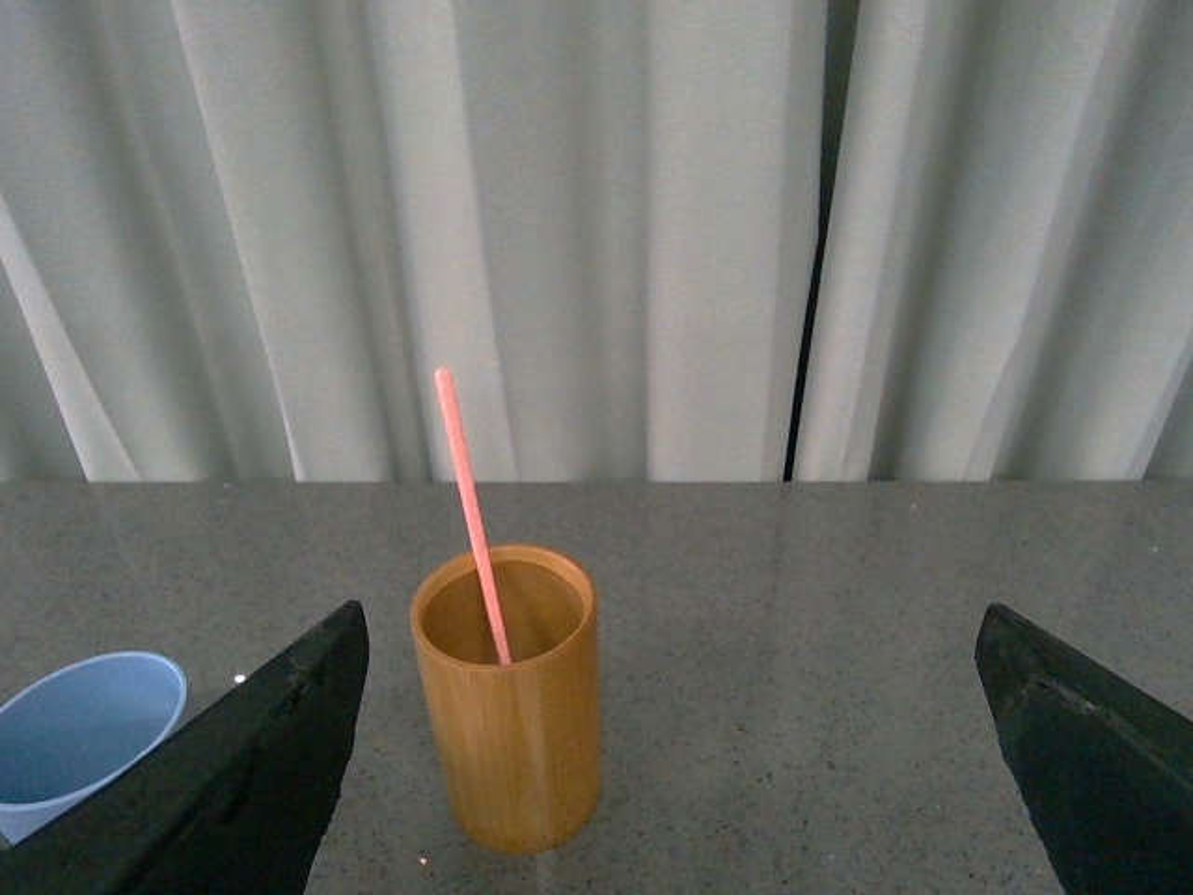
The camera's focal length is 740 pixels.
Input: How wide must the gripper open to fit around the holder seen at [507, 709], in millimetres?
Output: 73 mm.
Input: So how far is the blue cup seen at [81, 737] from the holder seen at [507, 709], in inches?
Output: 7.8 in.
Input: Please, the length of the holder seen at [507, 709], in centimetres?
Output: 14.5 cm.
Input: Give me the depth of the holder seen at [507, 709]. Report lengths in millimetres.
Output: 298 mm.
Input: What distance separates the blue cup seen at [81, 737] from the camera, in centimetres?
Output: 32.8 cm.
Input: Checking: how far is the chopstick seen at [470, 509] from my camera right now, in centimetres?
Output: 34.0 cm.
